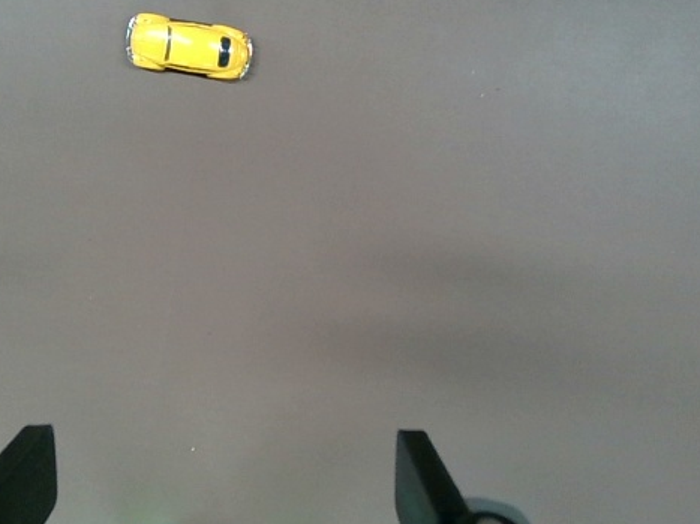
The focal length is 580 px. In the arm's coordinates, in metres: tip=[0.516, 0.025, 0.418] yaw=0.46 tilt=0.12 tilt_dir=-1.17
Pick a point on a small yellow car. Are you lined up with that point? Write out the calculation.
Small yellow car: at (161, 42)
Spot straight below the gripper: (256, 194)
Gap right in the picture ≈ -0.081 m
Gap up in the picture ≈ 0.141 m
Picture right, in the arm's axes = (cos(yaw), sin(yaw)) = (cos(0.46), sin(0.46)) = (0.896, 0.444)
Picture up, in the arm's axes = (-sin(yaw), cos(yaw)) = (-0.444, 0.896)
Move = gap right * picture right + gap up * picture up = -0.081 * (0.896, 0.444) + 0.141 * (-0.444, 0.896) = (-0.135, 0.090) m
Goal = tip + move = (0.516, 0.025) + (-0.135, 0.090) = (0.381, 0.115) m
Distance to move = sqrt((-0.135)^2 + 0.090^2) = 0.162 m
Lined up (within 0.02 m)? 0.162 >= 0.02, so no
